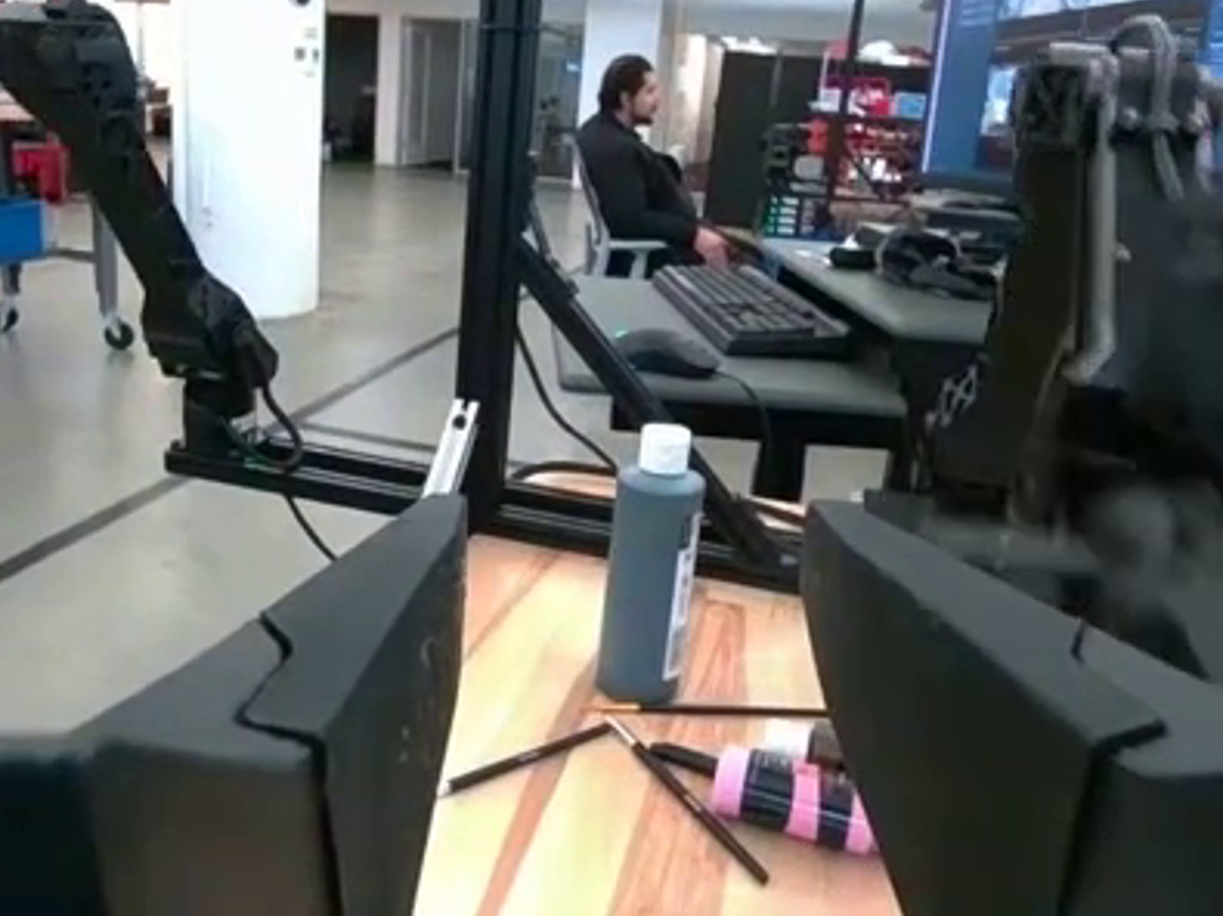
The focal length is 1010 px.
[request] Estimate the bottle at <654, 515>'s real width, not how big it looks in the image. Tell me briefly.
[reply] 0.045 metres or so.
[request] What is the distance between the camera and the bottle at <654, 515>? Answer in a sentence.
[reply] It's roughly 0.551 metres from the lens.
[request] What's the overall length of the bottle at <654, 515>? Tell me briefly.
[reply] About 0.161 metres, I think.
